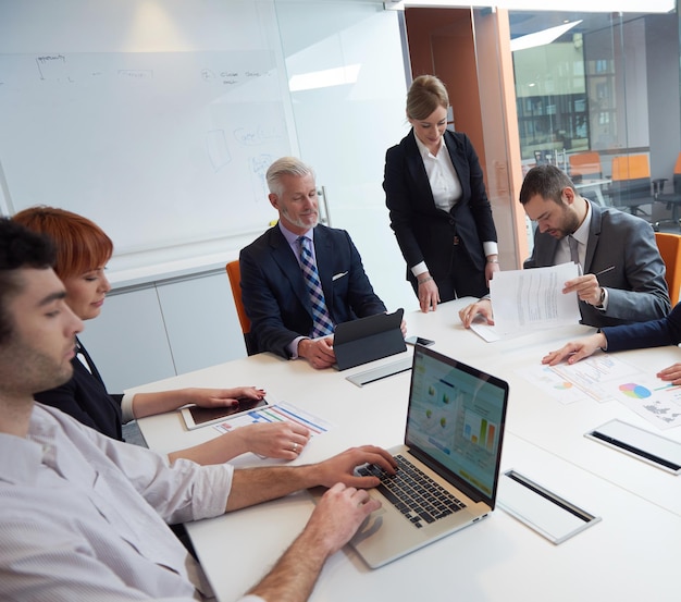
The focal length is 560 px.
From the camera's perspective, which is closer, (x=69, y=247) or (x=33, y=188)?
(x=69, y=247)

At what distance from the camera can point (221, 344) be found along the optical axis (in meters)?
3.79

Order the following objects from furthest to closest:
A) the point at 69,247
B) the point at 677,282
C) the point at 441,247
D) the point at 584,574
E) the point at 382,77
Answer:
1. the point at 382,77
2. the point at 441,247
3. the point at 677,282
4. the point at 69,247
5. the point at 584,574

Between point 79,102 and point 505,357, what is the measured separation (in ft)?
9.72

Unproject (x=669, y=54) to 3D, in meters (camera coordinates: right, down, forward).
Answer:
(2.61, -1.95, 4.48)

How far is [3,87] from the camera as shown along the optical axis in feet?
10.5

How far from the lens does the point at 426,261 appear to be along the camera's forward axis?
2852 millimetres

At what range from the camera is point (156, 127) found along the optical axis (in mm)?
3607

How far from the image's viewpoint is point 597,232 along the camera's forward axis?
2027 mm

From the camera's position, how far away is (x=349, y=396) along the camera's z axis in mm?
1658

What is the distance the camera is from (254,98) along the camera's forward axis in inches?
154

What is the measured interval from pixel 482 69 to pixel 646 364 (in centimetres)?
353

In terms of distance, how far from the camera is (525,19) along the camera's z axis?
455cm

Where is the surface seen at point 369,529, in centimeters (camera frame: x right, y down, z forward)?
(5, 42, 103)

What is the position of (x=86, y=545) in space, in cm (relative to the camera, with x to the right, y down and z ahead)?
(-36, 35, 80)

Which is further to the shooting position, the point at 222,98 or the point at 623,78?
the point at 623,78

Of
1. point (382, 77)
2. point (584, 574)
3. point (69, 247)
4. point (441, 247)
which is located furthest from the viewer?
point (382, 77)

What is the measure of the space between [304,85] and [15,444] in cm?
359

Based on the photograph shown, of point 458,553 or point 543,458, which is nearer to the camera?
point 458,553

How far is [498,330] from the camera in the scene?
73.6 inches

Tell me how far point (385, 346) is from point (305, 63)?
2.74 metres

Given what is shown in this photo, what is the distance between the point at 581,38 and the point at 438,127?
280cm

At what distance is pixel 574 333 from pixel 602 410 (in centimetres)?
57
